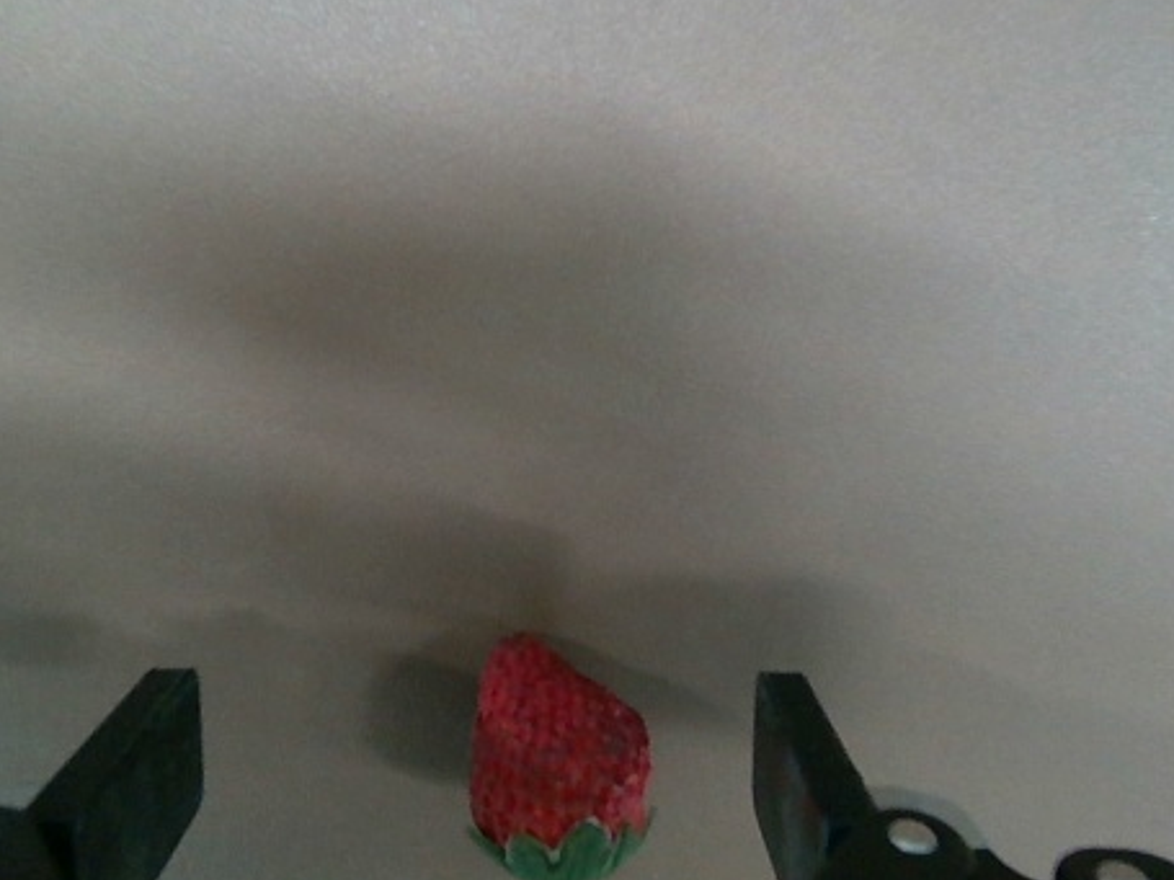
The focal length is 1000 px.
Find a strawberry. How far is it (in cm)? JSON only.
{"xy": [561, 749], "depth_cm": 14.4}
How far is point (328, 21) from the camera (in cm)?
14.4
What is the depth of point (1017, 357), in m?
0.171
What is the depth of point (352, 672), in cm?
17.2
